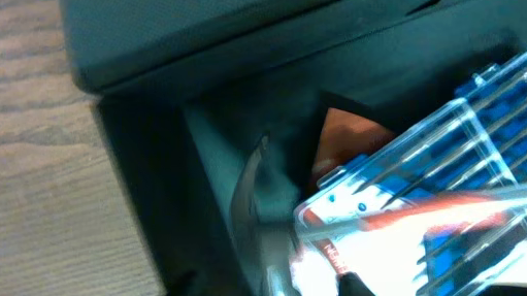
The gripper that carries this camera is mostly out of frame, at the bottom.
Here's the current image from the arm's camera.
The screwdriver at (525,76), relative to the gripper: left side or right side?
Right, no doubt.
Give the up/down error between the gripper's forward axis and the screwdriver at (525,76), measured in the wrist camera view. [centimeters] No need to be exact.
A correction of 5 cm up.
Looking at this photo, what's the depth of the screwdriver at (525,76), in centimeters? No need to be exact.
I'd estimate 14 cm.
